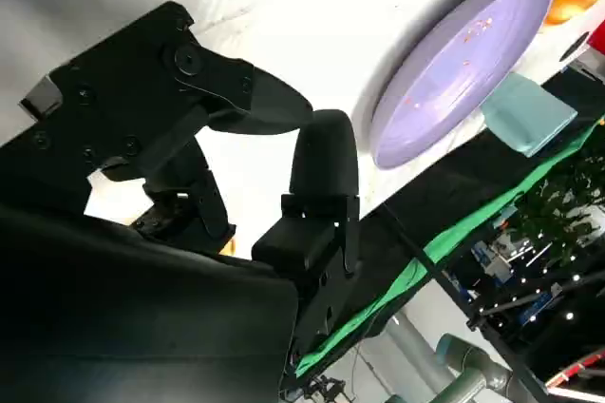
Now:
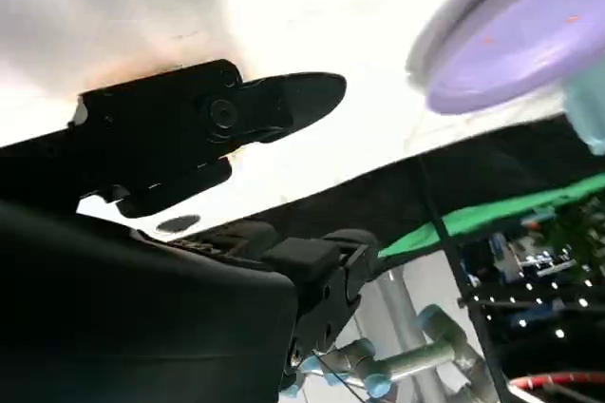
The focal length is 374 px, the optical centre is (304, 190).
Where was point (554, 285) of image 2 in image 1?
[544, 271]
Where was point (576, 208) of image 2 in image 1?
[534, 195]
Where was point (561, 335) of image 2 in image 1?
[571, 317]
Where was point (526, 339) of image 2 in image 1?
[543, 334]
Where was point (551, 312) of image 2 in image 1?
[552, 298]
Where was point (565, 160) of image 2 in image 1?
[507, 162]
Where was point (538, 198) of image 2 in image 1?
[499, 201]
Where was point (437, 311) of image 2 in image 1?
[451, 340]
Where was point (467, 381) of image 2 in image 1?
[508, 402]
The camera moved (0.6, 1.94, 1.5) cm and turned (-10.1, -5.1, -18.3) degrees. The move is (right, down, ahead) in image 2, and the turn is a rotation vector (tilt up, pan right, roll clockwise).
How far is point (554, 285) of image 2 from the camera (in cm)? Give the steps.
Match in image 1: (544, 271)
Lens distortion: small
With the camera's turn undone = (544, 271) rotated by (10.1, 5.1, 18.3) degrees = (553, 285)
Parallax in x = 553 - 554 = -1 px, too small to triangulate
Estimated depth ≈ 448.9 cm
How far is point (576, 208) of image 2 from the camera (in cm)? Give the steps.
Match in image 1: (534, 195)
Lens distortion: small
With the camera's turn undone = (534, 195) rotated by (10.1, 5.1, 18.3) degrees = (577, 210)
Parallax in y = 210 - 208 = 2 px, too small to triangulate
Estimated depth ≈ 371.8 cm
